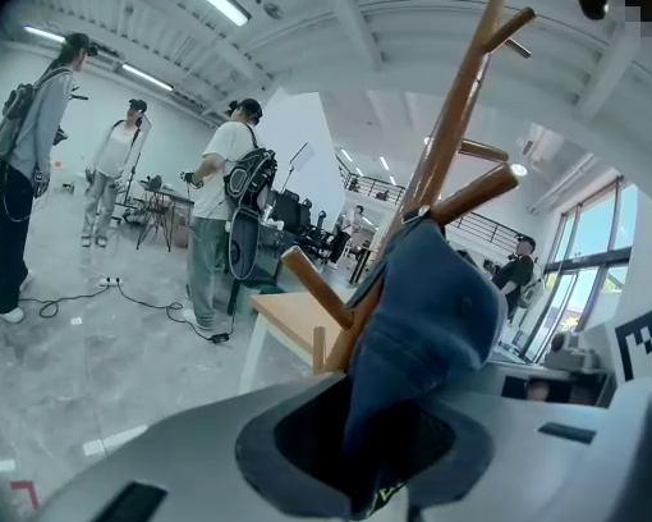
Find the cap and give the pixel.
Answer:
(423, 319)

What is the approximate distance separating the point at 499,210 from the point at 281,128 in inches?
269.66

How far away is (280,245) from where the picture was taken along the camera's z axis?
1876 millimetres

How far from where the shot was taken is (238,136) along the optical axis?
1.143m

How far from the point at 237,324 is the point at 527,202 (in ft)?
26.529

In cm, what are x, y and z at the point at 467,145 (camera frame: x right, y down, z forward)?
(13.9, -12.4, 15.1)

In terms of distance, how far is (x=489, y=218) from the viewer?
5120 mm

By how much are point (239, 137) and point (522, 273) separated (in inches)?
110.34

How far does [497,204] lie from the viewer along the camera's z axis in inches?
190.08

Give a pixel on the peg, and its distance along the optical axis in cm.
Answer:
(472, 196), 10.3 cm

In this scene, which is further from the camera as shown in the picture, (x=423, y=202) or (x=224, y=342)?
(x=224, y=342)

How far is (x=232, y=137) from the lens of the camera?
3.685 ft

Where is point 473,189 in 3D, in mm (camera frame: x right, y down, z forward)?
(92, -48, 98)

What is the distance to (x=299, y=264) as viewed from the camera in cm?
15.3

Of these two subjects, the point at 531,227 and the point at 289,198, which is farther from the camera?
the point at 531,227

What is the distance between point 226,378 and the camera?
109.1 centimetres

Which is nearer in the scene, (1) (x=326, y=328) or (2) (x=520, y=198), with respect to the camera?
(1) (x=326, y=328)

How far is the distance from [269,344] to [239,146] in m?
1.245

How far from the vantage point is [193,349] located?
1.191m
